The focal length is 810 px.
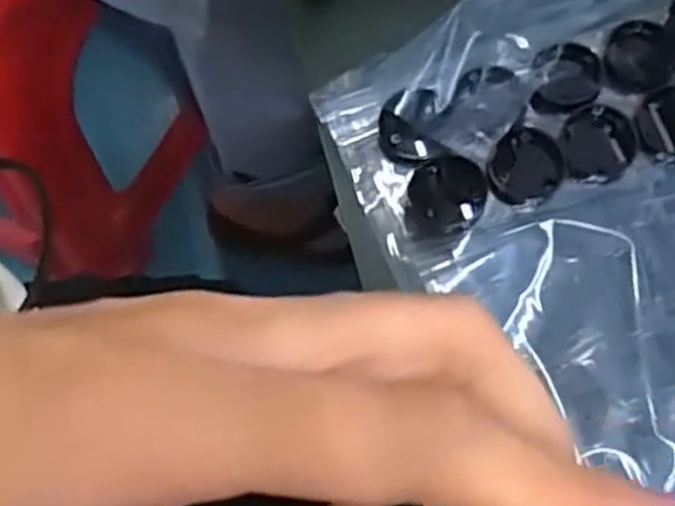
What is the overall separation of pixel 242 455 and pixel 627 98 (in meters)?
0.272

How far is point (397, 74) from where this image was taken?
1.063ft

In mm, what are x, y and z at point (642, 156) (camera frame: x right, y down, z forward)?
(122, -39, 319)

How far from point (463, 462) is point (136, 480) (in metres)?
0.044

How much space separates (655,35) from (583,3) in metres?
0.038

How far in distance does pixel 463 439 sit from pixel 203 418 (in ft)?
0.116

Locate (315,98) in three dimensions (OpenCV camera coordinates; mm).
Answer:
(-8, -61, 324)

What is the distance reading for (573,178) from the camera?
316 millimetres

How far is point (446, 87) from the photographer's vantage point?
0.330 m

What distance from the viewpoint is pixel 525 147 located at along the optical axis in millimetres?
316

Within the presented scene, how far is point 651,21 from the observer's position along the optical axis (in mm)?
338

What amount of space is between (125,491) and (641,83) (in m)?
0.288

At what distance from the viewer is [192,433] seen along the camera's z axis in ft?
0.360

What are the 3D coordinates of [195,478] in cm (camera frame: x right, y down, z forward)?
(-1.9, 3.1, 11.0)

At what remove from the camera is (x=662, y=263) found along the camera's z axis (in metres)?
0.308

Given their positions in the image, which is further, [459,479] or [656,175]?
[656,175]

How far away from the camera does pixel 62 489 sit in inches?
4.36

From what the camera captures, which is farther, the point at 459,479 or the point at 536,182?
the point at 536,182

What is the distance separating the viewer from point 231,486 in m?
0.110

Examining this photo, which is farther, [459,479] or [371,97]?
[371,97]
